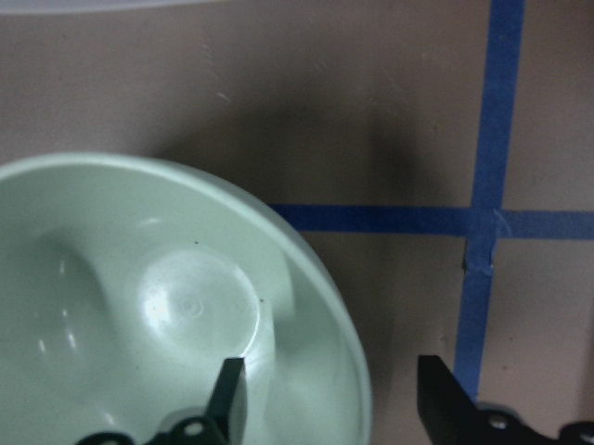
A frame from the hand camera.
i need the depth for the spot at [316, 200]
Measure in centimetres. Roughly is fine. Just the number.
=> 15
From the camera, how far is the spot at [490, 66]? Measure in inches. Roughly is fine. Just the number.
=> 5
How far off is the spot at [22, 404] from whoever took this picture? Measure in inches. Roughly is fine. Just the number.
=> 6
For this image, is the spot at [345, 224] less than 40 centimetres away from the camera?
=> Yes
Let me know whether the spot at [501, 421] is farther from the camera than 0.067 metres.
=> Yes
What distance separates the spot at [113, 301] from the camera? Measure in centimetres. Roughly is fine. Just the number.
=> 16
